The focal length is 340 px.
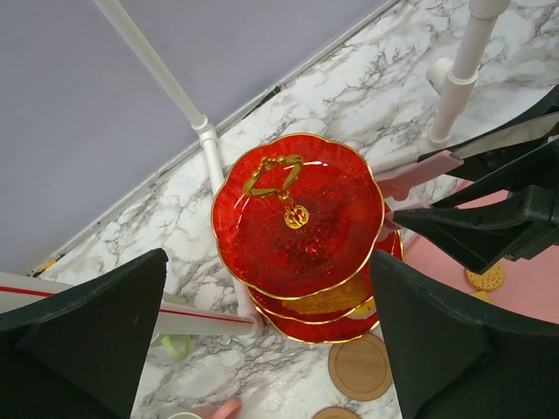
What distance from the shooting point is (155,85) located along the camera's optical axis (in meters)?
0.54

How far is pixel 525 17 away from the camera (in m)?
0.60

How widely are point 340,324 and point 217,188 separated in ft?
1.00

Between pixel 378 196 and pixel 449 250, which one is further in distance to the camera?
pixel 378 196

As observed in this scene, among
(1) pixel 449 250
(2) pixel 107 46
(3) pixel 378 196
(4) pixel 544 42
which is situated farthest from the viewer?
(4) pixel 544 42

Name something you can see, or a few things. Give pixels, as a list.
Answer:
- gold ring finial (272,173)

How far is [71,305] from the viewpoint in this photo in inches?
3.38

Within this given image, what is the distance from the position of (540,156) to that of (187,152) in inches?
22.86

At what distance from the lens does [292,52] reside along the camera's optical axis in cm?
65.8

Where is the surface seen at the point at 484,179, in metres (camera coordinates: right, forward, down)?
(0.158, 0.267, -0.027)

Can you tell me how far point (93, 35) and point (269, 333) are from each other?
48.0 cm

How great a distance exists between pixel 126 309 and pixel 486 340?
10.1 centimetres

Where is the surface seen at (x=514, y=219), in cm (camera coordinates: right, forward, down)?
(13.3, 19.4, 0.3)

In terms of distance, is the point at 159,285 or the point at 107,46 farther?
the point at 107,46

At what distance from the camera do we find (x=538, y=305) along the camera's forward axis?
450mm

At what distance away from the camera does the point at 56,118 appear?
19.45 inches

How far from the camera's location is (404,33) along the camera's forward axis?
2.140 ft

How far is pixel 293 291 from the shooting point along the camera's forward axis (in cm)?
29.2
